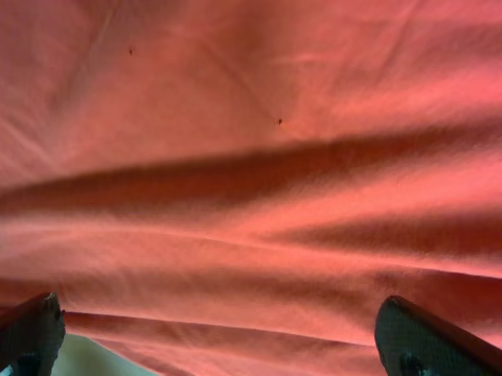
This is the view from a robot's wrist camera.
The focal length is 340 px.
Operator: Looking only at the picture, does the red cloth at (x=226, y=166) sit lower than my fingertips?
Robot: no
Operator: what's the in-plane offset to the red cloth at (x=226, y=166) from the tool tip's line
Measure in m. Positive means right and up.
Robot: (0.003, 0.012)
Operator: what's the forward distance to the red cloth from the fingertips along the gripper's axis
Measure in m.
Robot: 0.080
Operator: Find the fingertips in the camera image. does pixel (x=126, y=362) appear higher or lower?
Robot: lower
